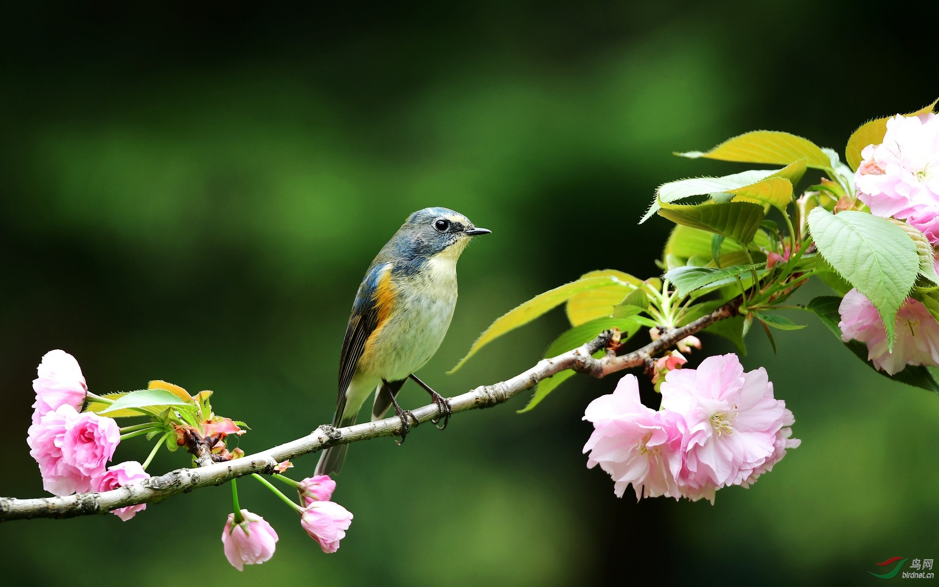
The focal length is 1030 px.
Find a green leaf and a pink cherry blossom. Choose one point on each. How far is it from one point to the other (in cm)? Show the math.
Green leaf: pixel (539, 309), depth ≈ 41.0 cm
Pink cherry blossom: pixel (724, 423), depth ≈ 36.3 cm
Gap across the image ≈ 7.4 cm
Depth gap = 41.0 − 36.3 = 4.7 cm
Distance = √(gap across the image² + depth gap²) = √(7.4² + 4.7²) = 8.8 cm
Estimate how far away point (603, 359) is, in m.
0.41
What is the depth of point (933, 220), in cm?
35.6
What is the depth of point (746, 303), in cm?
39.8
